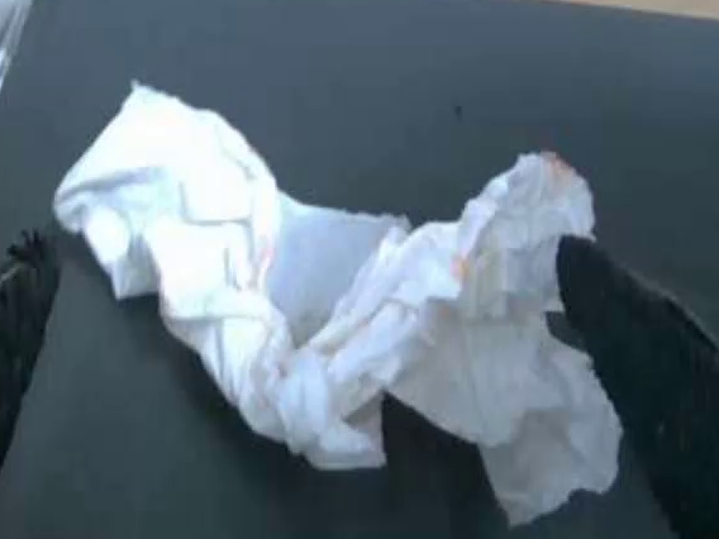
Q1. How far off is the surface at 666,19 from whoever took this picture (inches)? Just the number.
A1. 9.8

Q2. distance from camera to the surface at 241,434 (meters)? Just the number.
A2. 0.133

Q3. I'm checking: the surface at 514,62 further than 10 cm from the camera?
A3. Yes.

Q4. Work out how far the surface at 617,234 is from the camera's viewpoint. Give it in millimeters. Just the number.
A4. 180

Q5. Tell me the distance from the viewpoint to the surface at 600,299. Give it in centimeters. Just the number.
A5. 11.6

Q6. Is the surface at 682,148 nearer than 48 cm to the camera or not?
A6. Yes.

